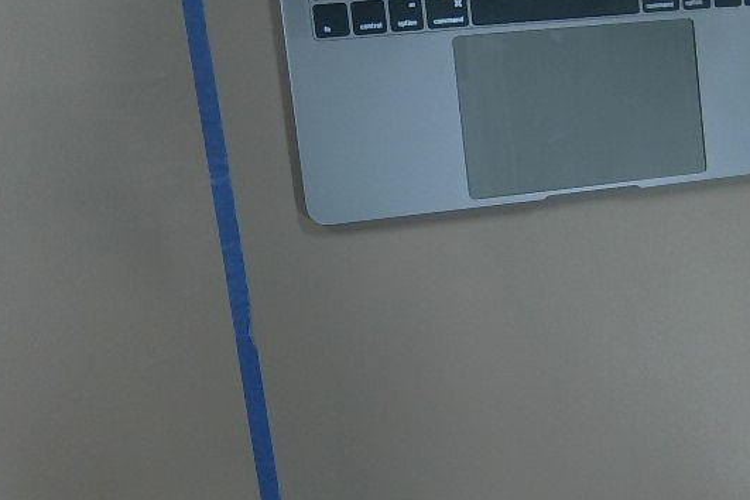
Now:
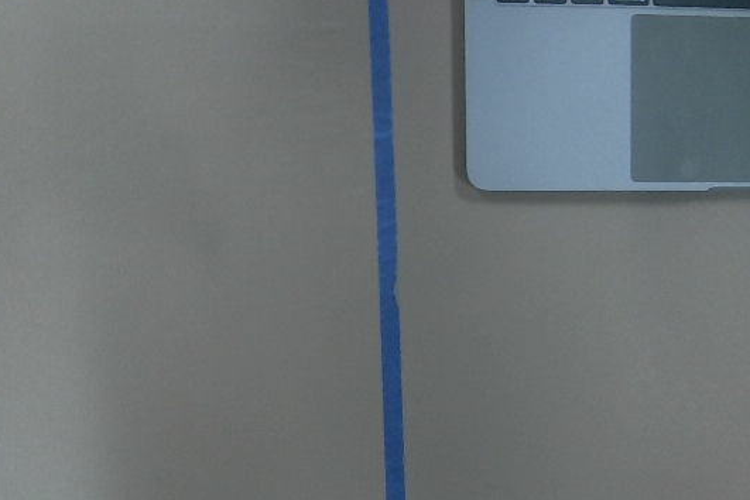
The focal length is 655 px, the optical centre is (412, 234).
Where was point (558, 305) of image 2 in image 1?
[415, 326]
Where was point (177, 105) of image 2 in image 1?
[3, 174]
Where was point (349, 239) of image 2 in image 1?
[198, 287]
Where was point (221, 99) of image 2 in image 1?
[48, 164]
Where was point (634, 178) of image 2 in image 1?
[473, 196]
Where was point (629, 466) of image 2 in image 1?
[501, 470]
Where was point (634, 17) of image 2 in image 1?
[456, 39]
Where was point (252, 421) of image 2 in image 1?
[121, 477]
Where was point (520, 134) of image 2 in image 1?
[356, 165]
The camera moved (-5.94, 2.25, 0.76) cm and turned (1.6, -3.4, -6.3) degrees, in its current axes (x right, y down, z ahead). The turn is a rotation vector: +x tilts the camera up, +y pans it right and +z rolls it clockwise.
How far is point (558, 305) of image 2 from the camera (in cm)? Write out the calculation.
In image 1: (415, 326)
Lens distortion: small
With the camera's turn undone = (415, 326) rotated by (-1.6, 3.4, 6.3) degrees = (443, 347)
Disparity in x = 443 - 558 = -115 px
Pixels from centre = 443 - 412 = 31 px
Depth = (focal length × move right - pixels from centre × move ahead) / disparity = (655 × (-5.94) - 31 × 0.76) / (-115) = (-3890.7 - 23.56) / (-115) = -3914.26 / (-115) = 34.0 cm
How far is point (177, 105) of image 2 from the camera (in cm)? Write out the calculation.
In image 1: (3, 174)
Lens distortion: small
With the camera's turn undone = (3, 174) rotated by (-1.6, 3.4, 6.3) degrees = (64, 153)
Disparity in x = 64 - 177 = -113 px
Pixels from centre = 64 - 412 = -348 px
Depth = (focal length × move right - pixels from centre × move ahead) / disparity = (655 × (-5.94) - (-348) × 0.76) / (-113) = (-3890.7 - (-264.48)) / (-113) = -3626.22 / (-113) = 32.1 cm
